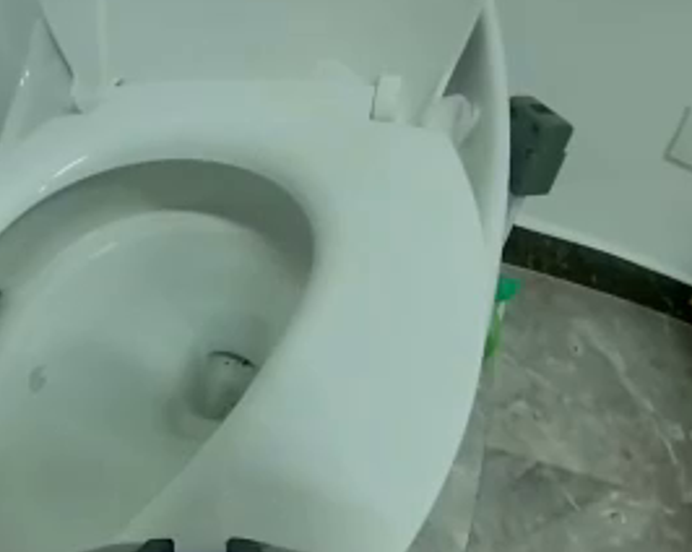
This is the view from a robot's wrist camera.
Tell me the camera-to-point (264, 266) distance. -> 0.348 m.
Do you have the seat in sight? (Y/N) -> Y.
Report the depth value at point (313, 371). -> 0.166 m.
